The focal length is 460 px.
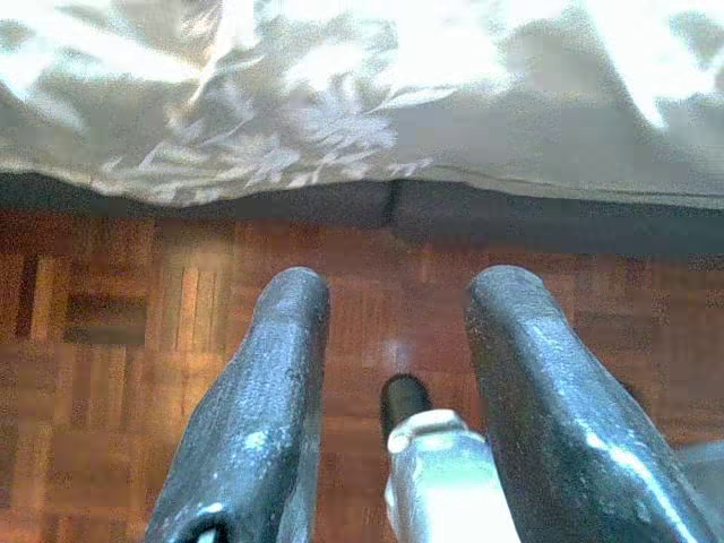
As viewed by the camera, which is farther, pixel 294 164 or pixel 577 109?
pixel 294 164

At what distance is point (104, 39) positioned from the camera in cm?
29.1

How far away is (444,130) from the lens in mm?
319

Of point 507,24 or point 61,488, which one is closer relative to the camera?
point 507,24

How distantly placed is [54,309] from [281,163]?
587 mm

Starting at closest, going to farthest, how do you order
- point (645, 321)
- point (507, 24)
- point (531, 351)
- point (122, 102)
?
1. point (531, 351)
2. point (507, 24)
3. point (122, 102)
4. point (645, 321)

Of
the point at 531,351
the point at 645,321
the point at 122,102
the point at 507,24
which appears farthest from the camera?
the point at 645,321

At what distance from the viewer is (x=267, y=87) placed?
0.988ft

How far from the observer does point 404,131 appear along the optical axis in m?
0.322

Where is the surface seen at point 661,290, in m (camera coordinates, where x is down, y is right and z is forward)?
(0.027, 0.452, 0.701)

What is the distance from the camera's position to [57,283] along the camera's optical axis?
2.419 ft

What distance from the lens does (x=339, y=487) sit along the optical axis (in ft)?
2.282

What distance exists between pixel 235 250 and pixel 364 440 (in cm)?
35.2

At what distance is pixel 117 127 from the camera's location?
0.345 meters

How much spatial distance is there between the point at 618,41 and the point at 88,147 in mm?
388

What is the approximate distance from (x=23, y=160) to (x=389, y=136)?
0.327 meters

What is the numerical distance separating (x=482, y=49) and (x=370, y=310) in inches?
19.19

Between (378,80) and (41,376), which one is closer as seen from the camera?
(378,80)

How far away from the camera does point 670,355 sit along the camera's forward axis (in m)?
0.691

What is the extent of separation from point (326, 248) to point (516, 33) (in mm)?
489

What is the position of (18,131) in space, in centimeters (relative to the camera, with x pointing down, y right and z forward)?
(-11.2, -27.6, 36.0)

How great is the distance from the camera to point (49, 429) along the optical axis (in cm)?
73.1

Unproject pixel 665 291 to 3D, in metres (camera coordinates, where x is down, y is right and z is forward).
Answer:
(0.029, 0.459, 0.700)
